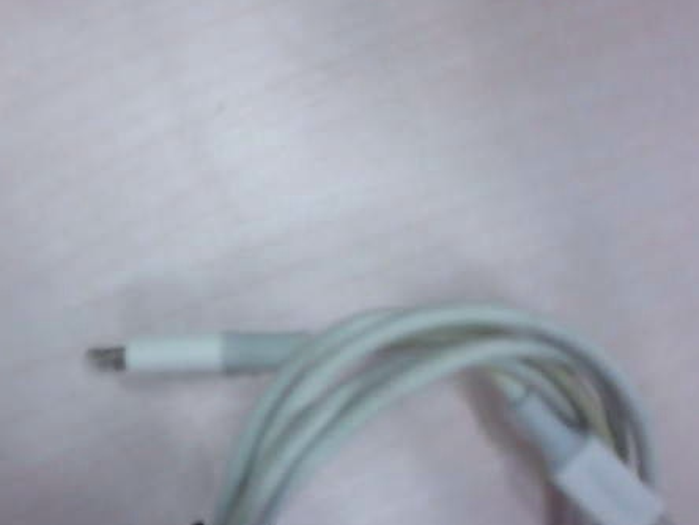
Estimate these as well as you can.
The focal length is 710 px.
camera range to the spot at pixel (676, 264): 5 inches
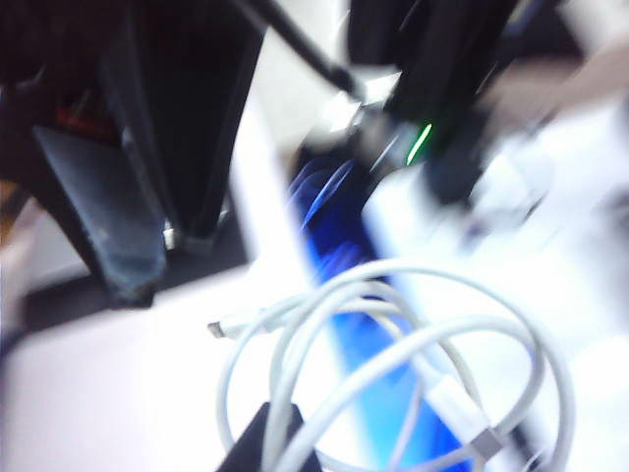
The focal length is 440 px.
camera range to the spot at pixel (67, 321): 18 inches
